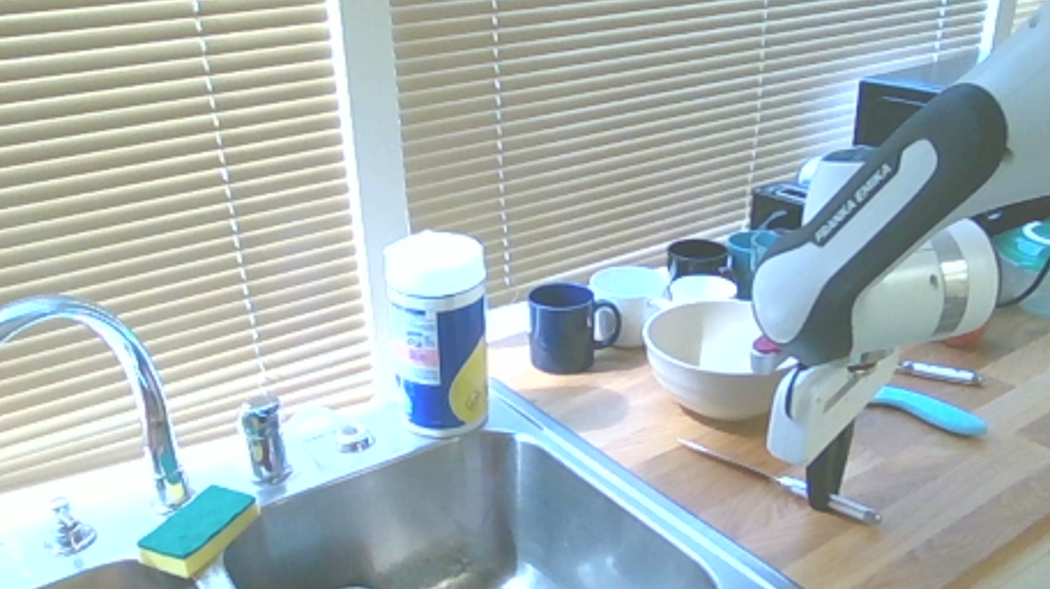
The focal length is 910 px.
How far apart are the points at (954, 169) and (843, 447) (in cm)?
41.1
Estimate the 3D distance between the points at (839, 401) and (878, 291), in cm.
19.0
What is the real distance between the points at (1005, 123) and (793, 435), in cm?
34.2
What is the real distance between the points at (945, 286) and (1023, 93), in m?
0.19
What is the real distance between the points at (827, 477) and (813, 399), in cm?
13.7
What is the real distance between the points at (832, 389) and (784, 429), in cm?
5.5
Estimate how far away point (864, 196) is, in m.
0.58
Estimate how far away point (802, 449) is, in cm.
76.4
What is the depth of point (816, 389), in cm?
75.4
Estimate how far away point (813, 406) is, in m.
0.76
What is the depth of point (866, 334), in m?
0.65
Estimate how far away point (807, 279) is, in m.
0.63
